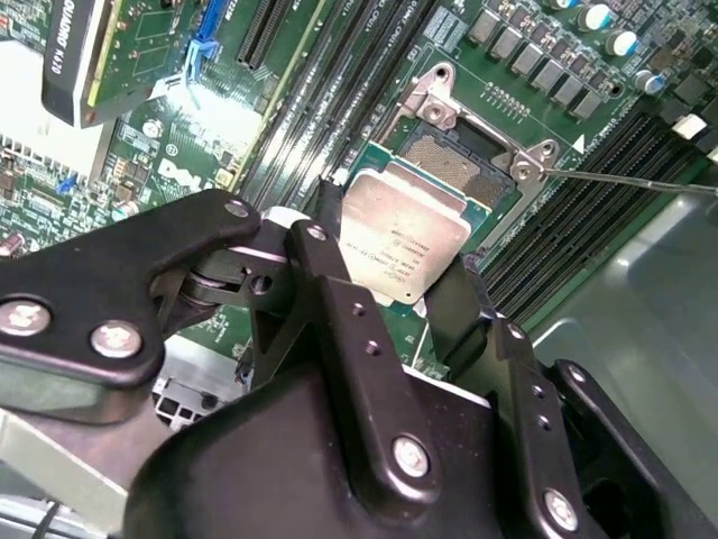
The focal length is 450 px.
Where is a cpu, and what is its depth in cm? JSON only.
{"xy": [401, 237], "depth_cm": 14.5}
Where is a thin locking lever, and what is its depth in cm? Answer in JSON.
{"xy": [626, 180], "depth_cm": 14.9}
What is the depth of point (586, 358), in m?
0.20
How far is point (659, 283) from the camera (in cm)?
19.0
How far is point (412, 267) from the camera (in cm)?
15.1
